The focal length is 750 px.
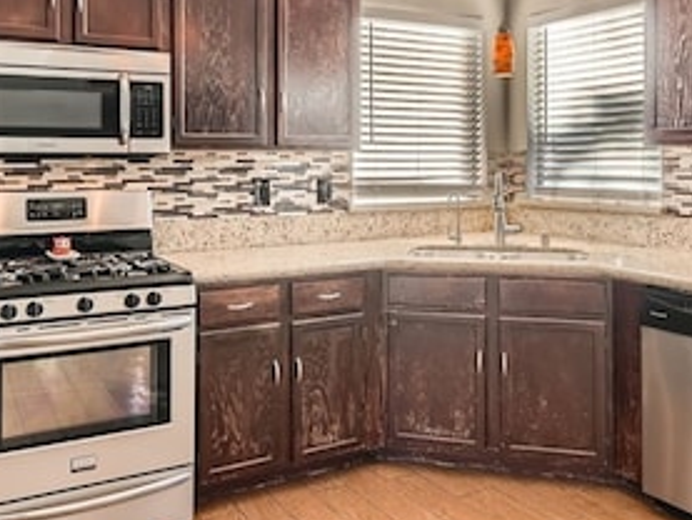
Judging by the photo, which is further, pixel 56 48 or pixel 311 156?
pixel 311 156

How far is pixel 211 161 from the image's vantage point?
3.63m

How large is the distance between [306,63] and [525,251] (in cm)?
137

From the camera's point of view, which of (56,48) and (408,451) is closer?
(56,48)

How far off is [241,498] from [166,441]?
0.49 metres

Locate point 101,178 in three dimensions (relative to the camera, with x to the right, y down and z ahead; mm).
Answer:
(-1103, -375, 3380)

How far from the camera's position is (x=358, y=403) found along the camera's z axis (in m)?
3.46

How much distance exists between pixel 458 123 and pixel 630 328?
1.75 meters

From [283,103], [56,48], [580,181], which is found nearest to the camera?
[56,48]

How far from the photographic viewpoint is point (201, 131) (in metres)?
3.28

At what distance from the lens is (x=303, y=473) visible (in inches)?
133

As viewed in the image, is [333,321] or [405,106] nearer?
[333,321]

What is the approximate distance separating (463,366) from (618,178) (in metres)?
1.39

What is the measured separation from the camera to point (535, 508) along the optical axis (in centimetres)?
316

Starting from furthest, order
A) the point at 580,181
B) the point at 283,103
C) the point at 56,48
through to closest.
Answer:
1. the point at 580,181
2. the point at 283,103
3. the point at 56,48

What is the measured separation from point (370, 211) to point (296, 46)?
1.08 metres

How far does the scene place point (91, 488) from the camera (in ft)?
9.21

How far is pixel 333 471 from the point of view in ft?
11.4

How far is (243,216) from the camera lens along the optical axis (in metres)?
3.76

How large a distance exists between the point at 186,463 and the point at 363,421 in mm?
847

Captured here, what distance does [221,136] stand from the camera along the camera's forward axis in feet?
10.9

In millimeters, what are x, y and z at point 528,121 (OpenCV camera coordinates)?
(1092, -840, 4447)

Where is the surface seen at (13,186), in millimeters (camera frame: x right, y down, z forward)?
(-1417, -324, 3204)
